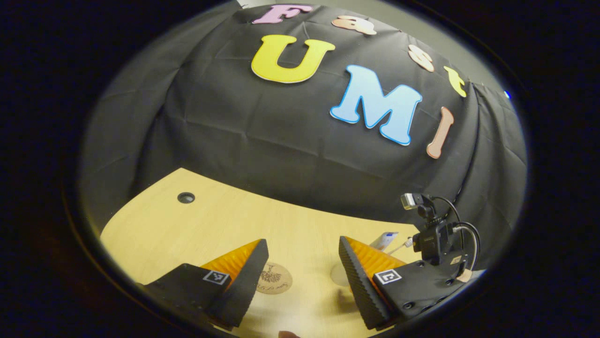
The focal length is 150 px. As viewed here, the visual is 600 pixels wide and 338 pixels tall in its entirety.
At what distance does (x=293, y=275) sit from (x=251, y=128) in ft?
1.993

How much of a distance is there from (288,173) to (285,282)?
503 mm

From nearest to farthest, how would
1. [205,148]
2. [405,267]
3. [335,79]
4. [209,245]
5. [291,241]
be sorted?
[405,267] → [209,245] → [291,241] → [335,79] → [205,148]

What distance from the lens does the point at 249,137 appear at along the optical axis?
60.2 cm

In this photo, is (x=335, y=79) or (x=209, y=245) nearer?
(x=209, y=245)

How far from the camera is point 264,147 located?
0.620 m

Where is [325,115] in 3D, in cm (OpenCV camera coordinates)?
(10.3, -26.9, 57.4)

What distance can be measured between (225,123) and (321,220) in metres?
0.605

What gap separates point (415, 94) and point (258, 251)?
90.1 centimetres

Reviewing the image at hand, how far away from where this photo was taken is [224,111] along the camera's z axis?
0.552m

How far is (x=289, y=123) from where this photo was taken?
1.918 feet

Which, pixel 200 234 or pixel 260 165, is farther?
pixel 260 165

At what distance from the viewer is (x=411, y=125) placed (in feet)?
1.882

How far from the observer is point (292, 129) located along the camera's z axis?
594 mm

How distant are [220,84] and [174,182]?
51.6 centimetres

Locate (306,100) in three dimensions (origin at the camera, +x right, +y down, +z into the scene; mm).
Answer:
(23, -337, 550)

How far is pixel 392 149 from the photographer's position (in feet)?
2.056

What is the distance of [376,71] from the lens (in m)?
0.469

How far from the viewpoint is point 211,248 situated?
26.7cm

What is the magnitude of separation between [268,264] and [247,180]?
1.563 feet

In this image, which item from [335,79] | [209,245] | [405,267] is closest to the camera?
[405,267]

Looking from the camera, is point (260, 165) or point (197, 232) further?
point (260, 165)

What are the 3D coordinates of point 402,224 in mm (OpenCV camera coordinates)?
(521, 299, 599)
